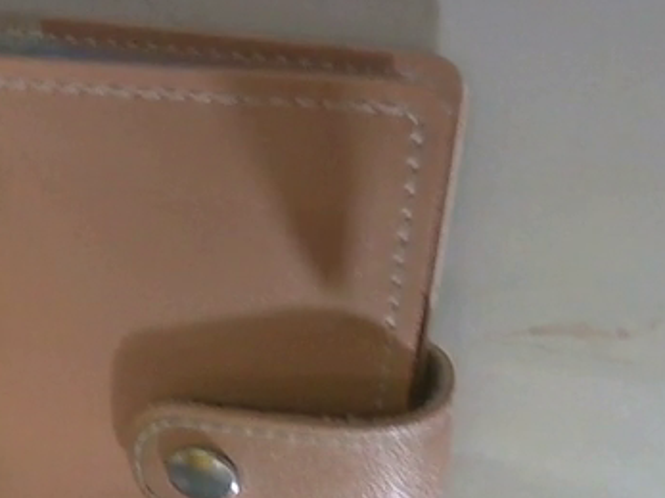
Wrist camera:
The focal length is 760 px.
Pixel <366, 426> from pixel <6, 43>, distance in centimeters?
6.6 centimeters.

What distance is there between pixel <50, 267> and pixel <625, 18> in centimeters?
7.6 centimeters.

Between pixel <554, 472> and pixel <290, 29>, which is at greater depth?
Pixel <554, 472>.

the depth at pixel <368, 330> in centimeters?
9.4 centimeters.

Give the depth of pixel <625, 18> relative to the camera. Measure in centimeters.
9.0 centimeters.

